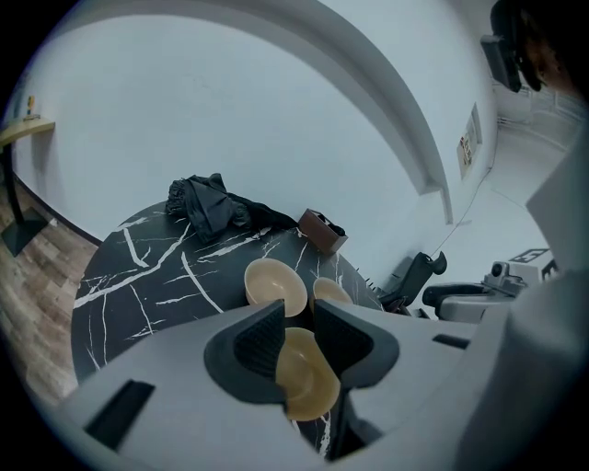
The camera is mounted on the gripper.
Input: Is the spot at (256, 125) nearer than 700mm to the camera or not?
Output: Yes
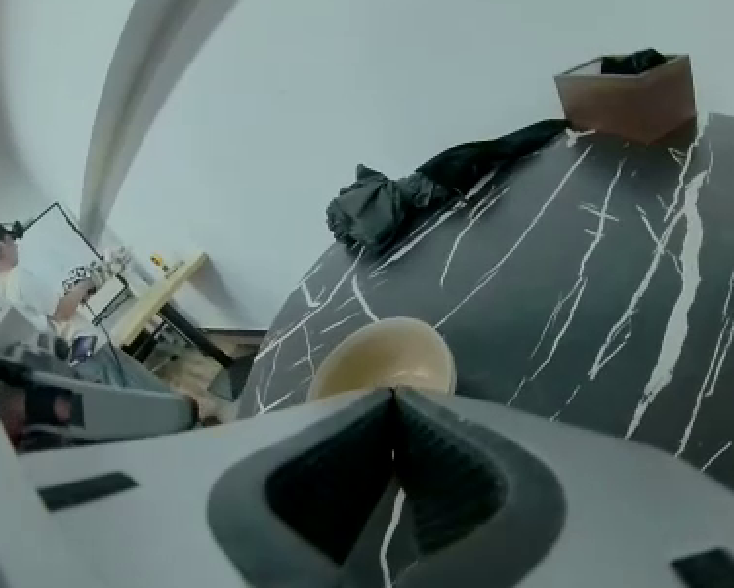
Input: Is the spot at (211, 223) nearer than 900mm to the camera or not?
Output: No
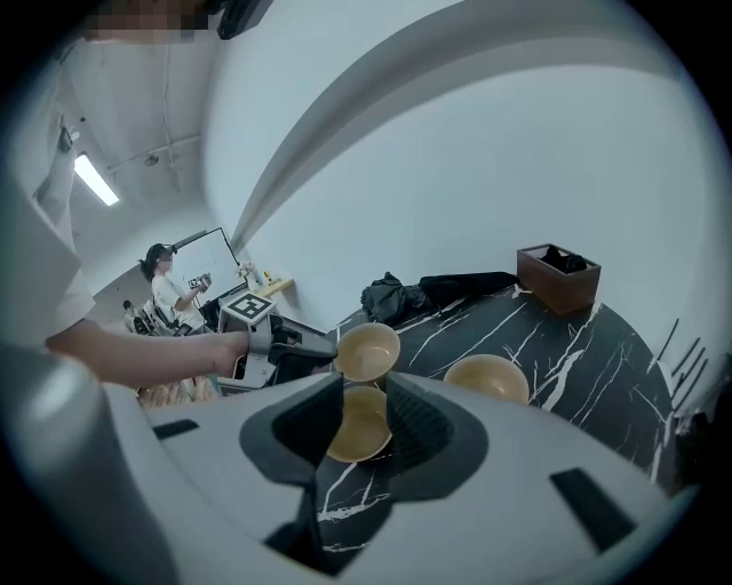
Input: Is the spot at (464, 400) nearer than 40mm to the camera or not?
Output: No
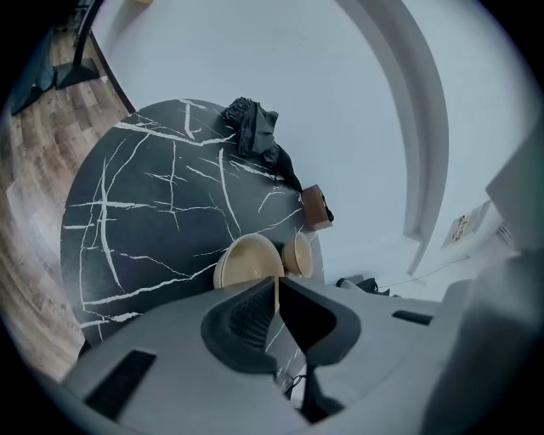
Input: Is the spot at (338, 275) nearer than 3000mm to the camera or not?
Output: Yes
